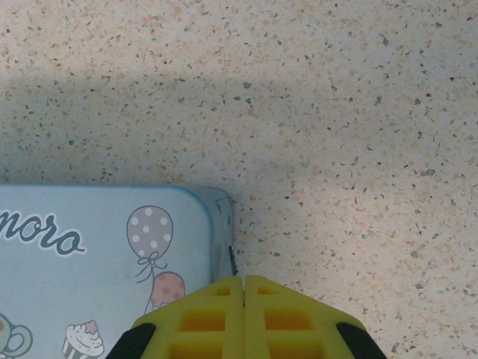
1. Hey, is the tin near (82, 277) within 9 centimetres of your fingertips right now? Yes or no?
Yes
